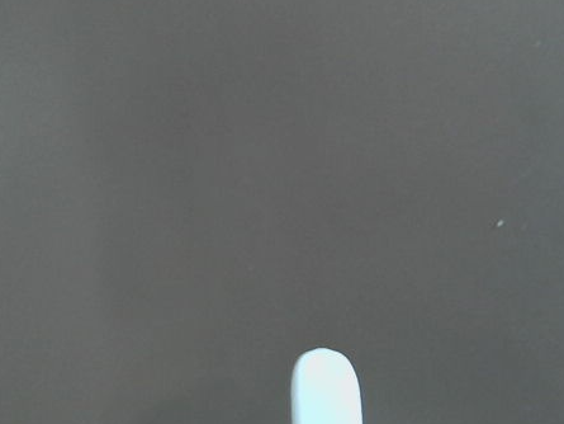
If you stretched a string from the surface at (283, 50) straight to the surface at (460, 408), how long would it be? Report lengths in millimeters.
Answer:
182
please estimate depth for the surface at (283, 50)
Report lengths in millimeters.
Answer:
287
Depth estimate for the surface at (501, 57), please. Report lengths in millimeters.
Answer:
255
